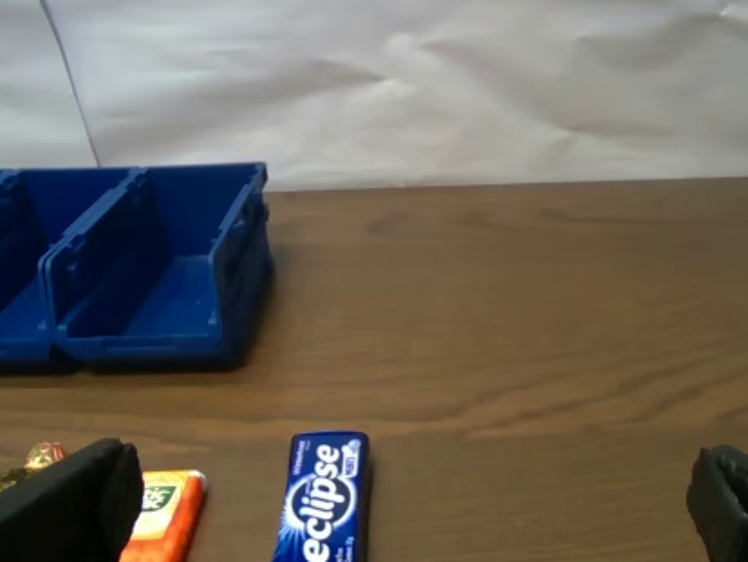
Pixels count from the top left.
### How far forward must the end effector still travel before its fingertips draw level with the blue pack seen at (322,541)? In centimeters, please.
Something like 8.9 centimeters.

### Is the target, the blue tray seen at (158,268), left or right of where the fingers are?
Left.

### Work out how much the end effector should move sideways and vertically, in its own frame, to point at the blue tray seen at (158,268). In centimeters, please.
The alignment correction needed for the blue tray seen at (158,268) in the gripper's own frame is 21.4 centimeters to the left and 15.0 centimeters down.

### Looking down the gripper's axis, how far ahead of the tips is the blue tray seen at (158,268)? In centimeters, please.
33.1 centimeters forward.

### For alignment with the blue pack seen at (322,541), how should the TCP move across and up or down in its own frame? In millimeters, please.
You'd move 44 millimeters to the left and 147 millimeters down.

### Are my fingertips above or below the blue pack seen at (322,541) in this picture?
In the picture, the fingertips are above the blue pack seen at (322,541).

